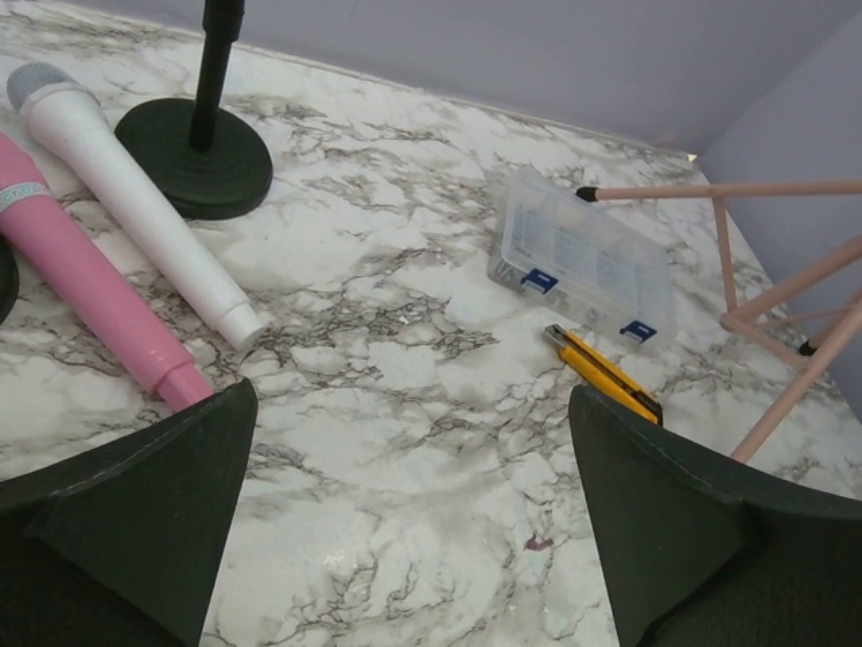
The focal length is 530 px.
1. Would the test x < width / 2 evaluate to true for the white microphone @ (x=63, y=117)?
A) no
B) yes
B
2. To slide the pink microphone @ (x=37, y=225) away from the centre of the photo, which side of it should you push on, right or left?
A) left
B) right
B
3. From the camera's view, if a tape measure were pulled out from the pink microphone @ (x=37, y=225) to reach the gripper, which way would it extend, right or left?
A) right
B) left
A
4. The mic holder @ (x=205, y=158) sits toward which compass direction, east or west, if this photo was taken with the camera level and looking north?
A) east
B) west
B
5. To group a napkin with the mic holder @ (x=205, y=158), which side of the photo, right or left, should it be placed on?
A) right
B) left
B
